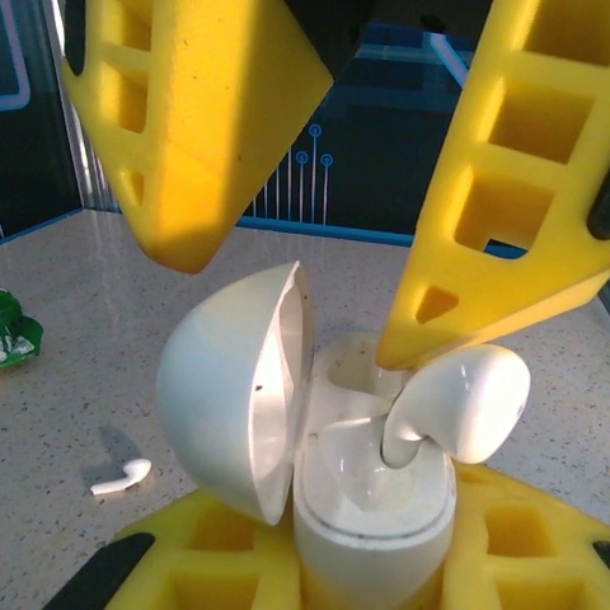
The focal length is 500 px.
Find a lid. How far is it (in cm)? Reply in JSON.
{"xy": [235, 359], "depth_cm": 6.2}
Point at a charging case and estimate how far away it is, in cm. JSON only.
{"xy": [258, 418], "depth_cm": 6.0}
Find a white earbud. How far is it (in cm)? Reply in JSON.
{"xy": [137, 469], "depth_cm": 28.1}
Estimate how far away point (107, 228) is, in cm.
66.1
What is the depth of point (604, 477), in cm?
31.2
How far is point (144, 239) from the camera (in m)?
0.087
